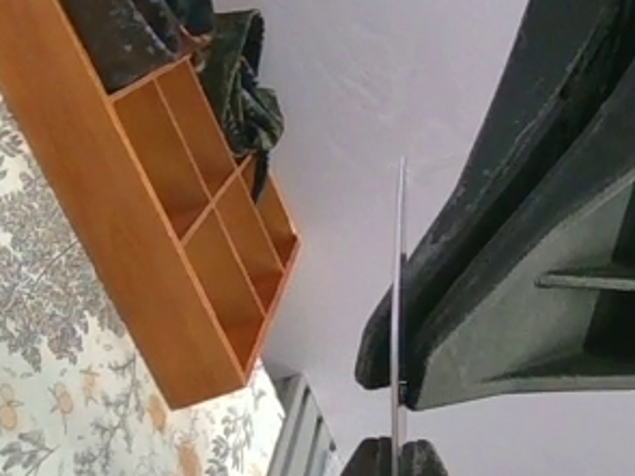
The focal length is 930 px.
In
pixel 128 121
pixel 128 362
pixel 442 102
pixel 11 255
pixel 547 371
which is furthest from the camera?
pixel 442 102

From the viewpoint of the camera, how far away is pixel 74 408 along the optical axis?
448mm

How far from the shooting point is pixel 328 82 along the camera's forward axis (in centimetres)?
73.5

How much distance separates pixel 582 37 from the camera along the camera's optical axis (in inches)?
7.77

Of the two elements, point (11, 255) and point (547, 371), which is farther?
point (11, 255)

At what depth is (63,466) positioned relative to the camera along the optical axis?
0.421m

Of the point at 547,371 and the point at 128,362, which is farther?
the point at 128,362

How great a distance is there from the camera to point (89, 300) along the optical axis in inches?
19.84

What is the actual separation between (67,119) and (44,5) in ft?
0.182

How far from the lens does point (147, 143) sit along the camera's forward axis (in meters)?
0.574

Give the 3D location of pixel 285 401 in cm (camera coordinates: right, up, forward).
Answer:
(-2.6, -13.8, 77.3)

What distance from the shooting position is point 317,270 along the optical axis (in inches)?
30.86

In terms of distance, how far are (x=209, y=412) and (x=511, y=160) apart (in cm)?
44.8

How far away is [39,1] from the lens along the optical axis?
1.569 ft

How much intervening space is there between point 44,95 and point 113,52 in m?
0.041

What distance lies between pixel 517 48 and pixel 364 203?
1.825 feet

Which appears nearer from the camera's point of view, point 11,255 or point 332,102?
point 11,255

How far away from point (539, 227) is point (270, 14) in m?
0.578

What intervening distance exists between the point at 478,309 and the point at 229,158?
0.507 metres

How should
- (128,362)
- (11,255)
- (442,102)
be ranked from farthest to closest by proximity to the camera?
(442,102) > (128,362) > (11,255)

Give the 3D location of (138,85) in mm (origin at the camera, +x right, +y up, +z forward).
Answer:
(-100, 86, 555)

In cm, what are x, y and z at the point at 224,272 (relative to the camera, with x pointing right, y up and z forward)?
(-5.7, -2.3, 59.5)

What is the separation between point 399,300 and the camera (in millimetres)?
167
